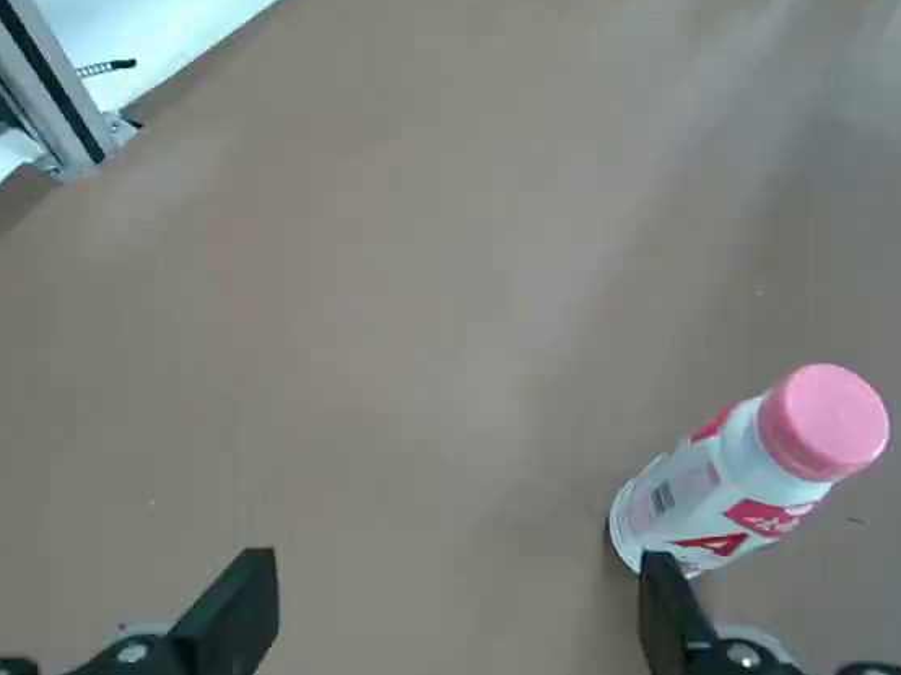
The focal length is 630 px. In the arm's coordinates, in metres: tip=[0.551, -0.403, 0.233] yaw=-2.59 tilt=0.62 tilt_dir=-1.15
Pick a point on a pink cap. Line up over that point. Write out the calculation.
Pink cap: at (823, 422)
Going straight down, the gripper lands at: (451, 635)
Error right in the picture ≈ 0.126 m
Error up in the picture ≈ 0.055 m
Picture right, in the arm's axes = (cos(yaw), sin(yaw)) = (cos(-2.59), sin(-2.59)) = (-0.852, -0.524)
Picture up, in the arm's axes = (-sin(yaw), cos(yaw)) = (0.524, -0.852)
Move = error right · picture right + error up · picture up = 0.126 · (-0.852, -0.524) + 0.055 · (0.524, -0.852) = (-0.079, -0.113) m
New position = tip + move = (0.551, -0.403) + (-0.079, -0.113) = (0.472, -0.516) m
Distance to move = √((-0.079)² + (-0.113)²) = 0.138 m
Already lined up (within 0.02 m)? 0.138 ≥ 0.02, so no
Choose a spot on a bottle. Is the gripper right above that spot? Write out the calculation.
Bottle: at (740, 482)
Going straight down, the gripper lands at: (451, 635)
Error right in the picture ≈ 0.113 m
Error up in the picture ≈ 0.046 m
Picture right, in the arm's axes = (cos(yaw), sin(yaw)) = (cos(-2.59), sin(-2.59)) = (-0.852, -0.524)
Picture up, in the arm's axes = (-sin(yaw), cos(yaw)) = (0.524, -0.852)
Move = error right · picture right + error up · picture up = 0.113 · (-0.852, -0.524) + 0.046 · (0.524, -0.852) = (-0.072, -0.098) m
New position = tip + move = (0.551, -0.403) + (-0.072, -0.098) = (0.479, -0.501) m
Distance to move = √((-0.072)² + (-0.098)²) = 0.122 m
Lined up (within 0.02 m)? 0.122 ≥ 0.02, so no
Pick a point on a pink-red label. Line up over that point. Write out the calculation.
Pink-red label: at (765, 519)
Going straight down, the gripper lands at: (451, 635)
Error right in the picture ≈ 0.127 m
Error up in the picture ≈ 0.035 m
Picture right, in the arm's axes = (cos(yaw), sin(yaw)) = (cos(-2.59), sin(-2.59)) = (-0.852, -0.524)
Picture up, in the arm's axes = (-sin(yaw), cos(yaw)) = (0.524, -0.852)
Move = error right · picture right + error up · picture up = 0.127 · (-0.852, -0.524) + 0.035 · (0.524, -0.852) = (-0.090, -0.096) m
New position = tip + move = (0.551, -0.403) + (-0.090, -0.096) = (0.461, -0.499) m
Distance to move = √((-0.090)² + (-0.096)²) = 0.132 m
Already lined up (within 0.02 m)? 0.132 ≥ 0.02, so no
